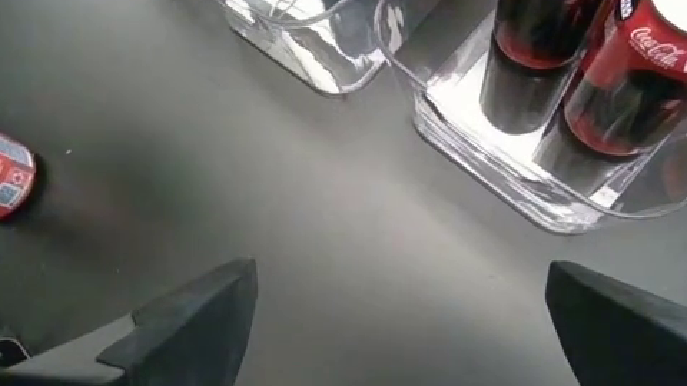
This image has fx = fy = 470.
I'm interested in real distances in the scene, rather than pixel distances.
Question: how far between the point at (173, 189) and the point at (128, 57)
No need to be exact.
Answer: 13 centimetres

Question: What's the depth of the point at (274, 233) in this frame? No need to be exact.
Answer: 33 centimetres

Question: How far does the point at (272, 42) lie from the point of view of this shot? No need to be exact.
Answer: 37 centimetres

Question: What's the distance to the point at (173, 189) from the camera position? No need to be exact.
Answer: 35 centimetres

